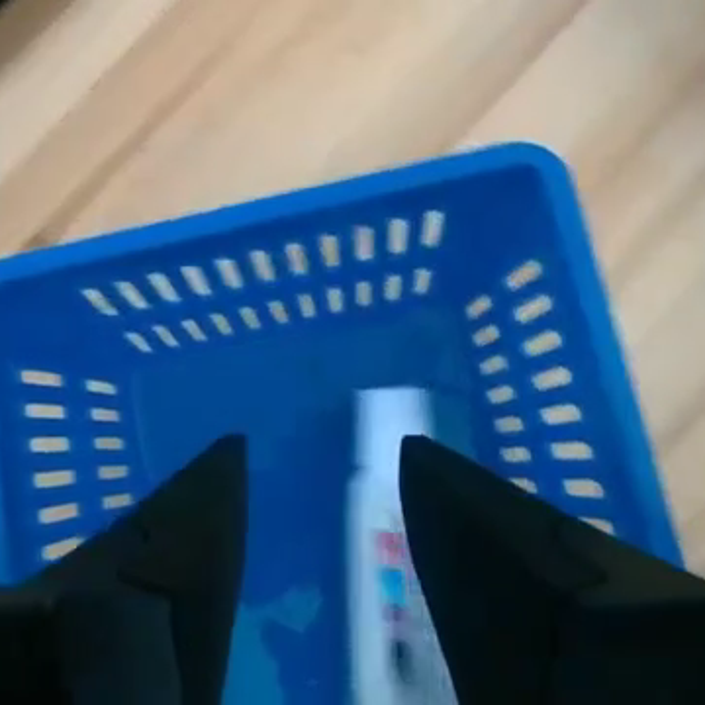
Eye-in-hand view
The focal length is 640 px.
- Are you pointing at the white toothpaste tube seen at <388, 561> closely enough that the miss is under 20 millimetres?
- no
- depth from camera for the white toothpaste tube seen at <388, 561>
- 138 millimetres
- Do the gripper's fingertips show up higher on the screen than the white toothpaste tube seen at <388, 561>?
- yes
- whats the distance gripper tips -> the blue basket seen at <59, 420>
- 60 millimetres
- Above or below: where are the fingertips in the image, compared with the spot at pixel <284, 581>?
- above
